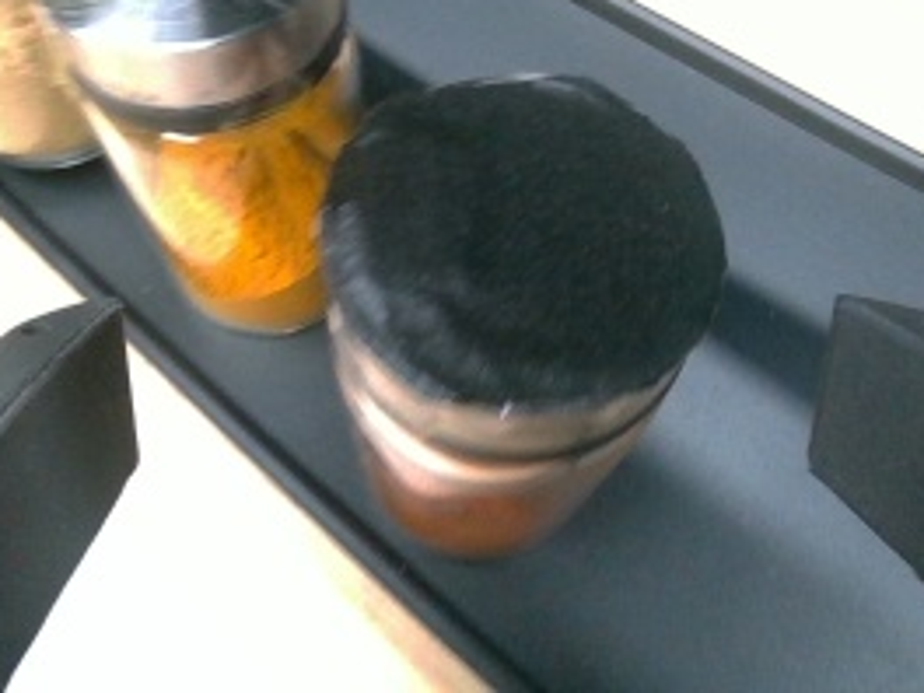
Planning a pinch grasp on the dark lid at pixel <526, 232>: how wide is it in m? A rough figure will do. About 0.05 metres
